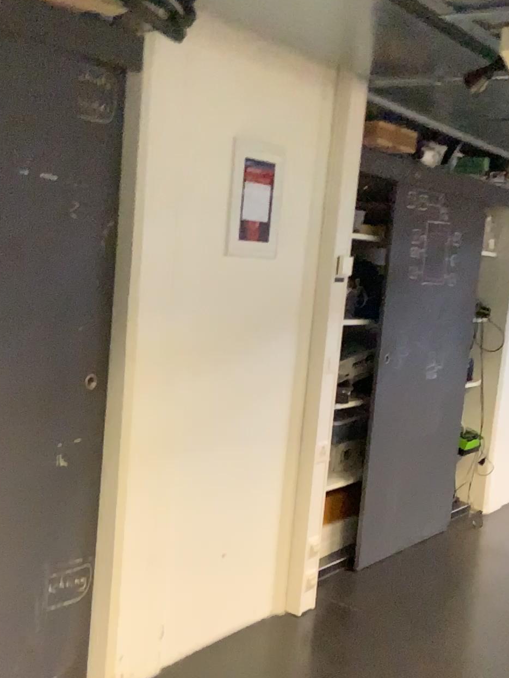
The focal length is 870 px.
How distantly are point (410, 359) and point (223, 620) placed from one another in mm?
1734

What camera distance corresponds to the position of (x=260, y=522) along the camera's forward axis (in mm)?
3500

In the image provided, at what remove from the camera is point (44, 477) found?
2611 mm

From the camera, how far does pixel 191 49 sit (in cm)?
282

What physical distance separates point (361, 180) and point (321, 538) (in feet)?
5.61

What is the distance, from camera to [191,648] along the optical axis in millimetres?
3205

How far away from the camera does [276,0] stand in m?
2.62

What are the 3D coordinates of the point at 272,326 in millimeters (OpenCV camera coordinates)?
(70, -47, 3391)

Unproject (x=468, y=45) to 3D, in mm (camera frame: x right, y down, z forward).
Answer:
(624, -857, 2585)

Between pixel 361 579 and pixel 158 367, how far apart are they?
1865 millimetres

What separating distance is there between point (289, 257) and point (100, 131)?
1031 mm

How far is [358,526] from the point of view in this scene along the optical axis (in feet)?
14.1

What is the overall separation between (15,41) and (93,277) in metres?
0.71

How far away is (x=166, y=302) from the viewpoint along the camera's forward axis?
9.39 feet

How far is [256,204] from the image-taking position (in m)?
3.20

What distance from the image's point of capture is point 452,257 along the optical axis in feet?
14.7

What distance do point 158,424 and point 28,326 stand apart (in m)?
0.63

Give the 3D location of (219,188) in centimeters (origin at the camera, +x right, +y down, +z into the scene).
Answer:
(-12, -52, 302)
